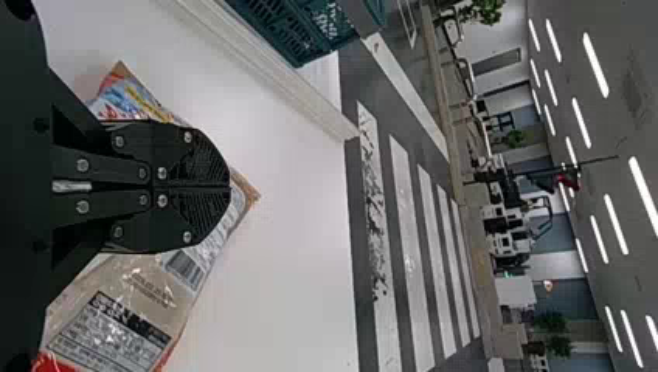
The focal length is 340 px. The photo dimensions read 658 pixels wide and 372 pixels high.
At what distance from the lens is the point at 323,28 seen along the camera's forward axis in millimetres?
505

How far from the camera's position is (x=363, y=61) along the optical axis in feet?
10.83

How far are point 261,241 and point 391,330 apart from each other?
7.890 feet

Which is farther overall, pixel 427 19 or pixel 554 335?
pixel 554 335

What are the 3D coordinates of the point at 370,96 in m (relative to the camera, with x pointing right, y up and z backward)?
(0.341, 0.839, -3.219)

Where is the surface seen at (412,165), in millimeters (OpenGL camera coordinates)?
(921, 232, -4003)

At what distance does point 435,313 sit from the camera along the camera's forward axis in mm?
3541

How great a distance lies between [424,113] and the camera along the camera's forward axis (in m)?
5.38

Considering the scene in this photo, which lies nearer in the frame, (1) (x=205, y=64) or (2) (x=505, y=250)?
(1) (x=205, y=64)

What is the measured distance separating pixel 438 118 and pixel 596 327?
10.58 meters

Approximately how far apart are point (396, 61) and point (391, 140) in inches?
60.64

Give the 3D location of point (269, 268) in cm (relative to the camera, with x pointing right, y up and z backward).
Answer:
(-7.8, -10.1, -40.4)

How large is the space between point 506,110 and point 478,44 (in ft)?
13.78

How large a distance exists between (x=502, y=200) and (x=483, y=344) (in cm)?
417.5

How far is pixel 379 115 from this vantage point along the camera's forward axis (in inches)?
131.67

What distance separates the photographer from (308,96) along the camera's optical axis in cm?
52.5

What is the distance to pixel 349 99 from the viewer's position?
9.035 ft

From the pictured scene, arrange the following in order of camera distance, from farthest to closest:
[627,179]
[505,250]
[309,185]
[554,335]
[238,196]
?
[554,335] → [505,250] → [627,179] → [309,185] → [238,196]

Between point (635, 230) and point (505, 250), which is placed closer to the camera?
point (635, 230)

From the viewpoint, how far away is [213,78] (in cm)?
39.2

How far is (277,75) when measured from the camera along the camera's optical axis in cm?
47.4

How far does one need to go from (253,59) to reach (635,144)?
6415mm

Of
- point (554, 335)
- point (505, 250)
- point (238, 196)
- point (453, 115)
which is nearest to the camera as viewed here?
point (238, 196)
